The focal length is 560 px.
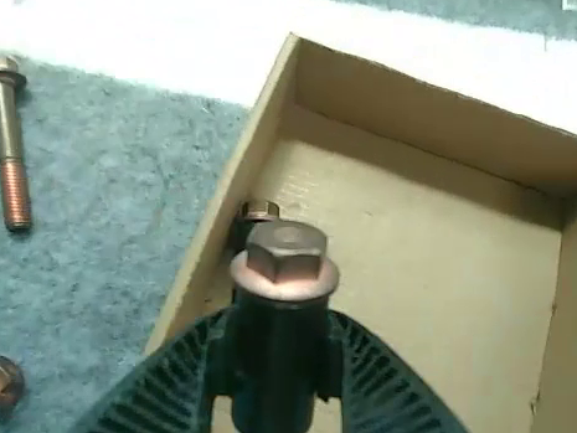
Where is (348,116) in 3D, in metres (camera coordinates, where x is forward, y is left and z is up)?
(0.254, -0.027, 0.046)

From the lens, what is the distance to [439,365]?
226 mm

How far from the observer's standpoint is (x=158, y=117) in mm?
253

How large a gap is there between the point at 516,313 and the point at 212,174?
0.14 metres

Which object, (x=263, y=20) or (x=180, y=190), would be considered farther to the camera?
(x=263, y=20)

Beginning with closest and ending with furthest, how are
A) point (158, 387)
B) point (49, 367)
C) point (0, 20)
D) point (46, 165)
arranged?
1. point (158, 387)
2. point (49, 367)
3. point (46, 165)
4. point (0, 20)

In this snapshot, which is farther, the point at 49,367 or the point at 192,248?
the point at 49,367

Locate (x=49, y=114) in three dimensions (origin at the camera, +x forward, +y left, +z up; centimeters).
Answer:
(24.8, 10.4, 4.4)

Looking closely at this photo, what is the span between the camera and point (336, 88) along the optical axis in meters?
0.24

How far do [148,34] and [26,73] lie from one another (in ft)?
0.19

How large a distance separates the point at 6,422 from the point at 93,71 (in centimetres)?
15.0

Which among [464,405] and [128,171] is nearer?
[464,405]

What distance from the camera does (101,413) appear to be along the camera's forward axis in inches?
3.42

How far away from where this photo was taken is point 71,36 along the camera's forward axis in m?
0.26

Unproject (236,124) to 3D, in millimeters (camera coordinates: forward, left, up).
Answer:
(256, 24, 42)

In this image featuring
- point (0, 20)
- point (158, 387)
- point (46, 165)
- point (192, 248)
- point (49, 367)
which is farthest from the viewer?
point (0, 20)

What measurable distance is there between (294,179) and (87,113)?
0.313 ft

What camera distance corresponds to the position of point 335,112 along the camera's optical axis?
0.25 metres

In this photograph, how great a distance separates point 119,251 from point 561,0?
265mm

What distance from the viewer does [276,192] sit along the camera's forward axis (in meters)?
0.24

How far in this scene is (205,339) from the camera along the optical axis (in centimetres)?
11.1

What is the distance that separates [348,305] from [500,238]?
0.08 meters

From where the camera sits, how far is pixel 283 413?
111 mm
